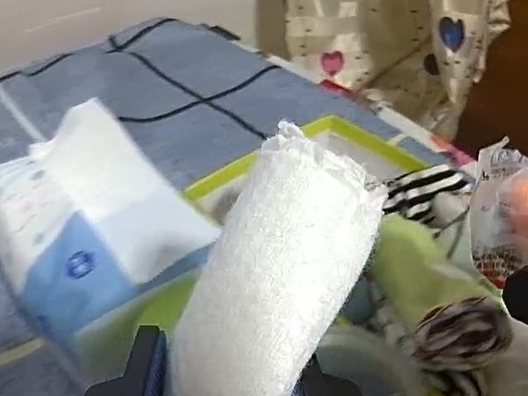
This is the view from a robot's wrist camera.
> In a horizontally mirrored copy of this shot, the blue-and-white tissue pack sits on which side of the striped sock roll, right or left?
right
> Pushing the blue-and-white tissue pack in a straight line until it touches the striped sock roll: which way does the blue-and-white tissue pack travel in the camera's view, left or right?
right
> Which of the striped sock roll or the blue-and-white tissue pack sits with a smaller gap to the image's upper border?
the blue-and-white tissue pack
